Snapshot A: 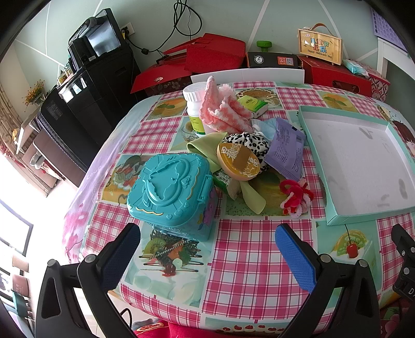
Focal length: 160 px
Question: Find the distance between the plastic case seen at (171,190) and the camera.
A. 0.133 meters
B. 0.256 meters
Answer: A

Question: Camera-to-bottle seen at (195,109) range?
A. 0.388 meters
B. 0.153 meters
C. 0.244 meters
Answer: C

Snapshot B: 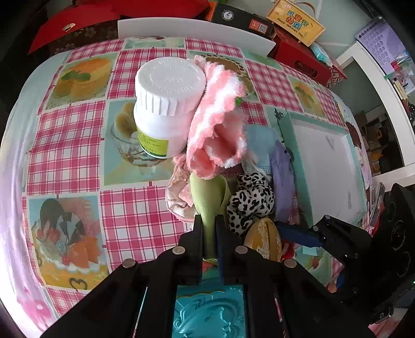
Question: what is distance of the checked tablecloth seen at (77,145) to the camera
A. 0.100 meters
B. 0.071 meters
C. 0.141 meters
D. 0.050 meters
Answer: C

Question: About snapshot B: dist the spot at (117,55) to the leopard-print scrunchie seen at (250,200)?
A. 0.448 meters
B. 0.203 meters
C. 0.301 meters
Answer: C

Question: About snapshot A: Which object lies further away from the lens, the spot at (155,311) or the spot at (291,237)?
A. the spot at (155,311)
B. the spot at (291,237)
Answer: A

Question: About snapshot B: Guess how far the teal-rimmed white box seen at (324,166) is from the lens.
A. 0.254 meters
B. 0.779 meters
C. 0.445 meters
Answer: A

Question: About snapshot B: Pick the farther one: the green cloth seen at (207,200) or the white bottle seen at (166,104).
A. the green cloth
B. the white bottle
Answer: A

